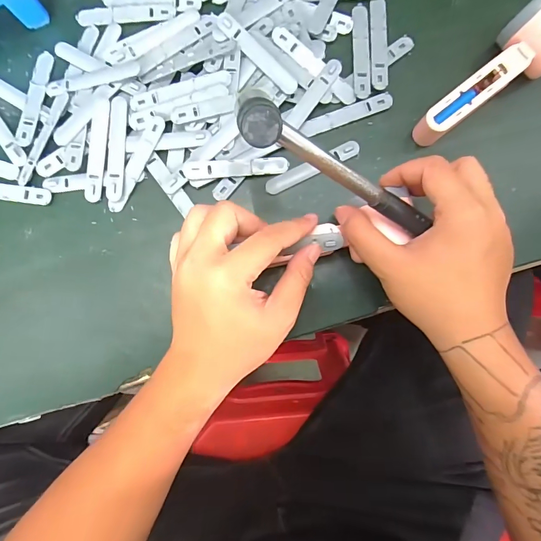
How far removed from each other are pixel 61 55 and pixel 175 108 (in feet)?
0.419

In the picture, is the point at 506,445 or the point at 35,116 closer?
the point at 506,445

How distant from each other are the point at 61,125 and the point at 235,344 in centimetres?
26.5

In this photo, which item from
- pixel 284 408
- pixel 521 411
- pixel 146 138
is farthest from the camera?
pixel 284 408

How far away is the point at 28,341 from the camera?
0.338 metres

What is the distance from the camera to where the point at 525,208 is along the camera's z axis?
34.7 cm

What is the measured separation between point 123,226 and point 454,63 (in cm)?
34.5

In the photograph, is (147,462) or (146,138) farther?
(146,138)

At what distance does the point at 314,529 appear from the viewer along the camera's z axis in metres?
0.363

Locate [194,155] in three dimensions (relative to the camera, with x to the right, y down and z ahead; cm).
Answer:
(-7.1, -10.7, 34.1)

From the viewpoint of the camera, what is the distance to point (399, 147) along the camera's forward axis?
1.141 feet

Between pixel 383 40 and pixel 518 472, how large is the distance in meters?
0.375

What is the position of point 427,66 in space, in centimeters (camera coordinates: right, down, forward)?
(14.8, -19.2, 34.5)

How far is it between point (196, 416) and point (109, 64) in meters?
0.328

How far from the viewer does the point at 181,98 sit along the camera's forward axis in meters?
0.334

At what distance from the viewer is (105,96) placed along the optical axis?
0.339m

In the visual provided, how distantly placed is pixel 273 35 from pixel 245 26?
0.089 ft

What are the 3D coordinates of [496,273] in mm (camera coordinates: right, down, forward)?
(159, 2, 257)

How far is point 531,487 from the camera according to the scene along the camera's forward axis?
0.251m

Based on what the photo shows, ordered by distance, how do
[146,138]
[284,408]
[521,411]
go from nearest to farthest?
[521,411] < [146,138] < [284,408]

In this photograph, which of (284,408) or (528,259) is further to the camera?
(284,408)

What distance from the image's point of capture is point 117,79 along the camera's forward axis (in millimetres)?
343

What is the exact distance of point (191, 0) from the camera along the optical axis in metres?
0.350
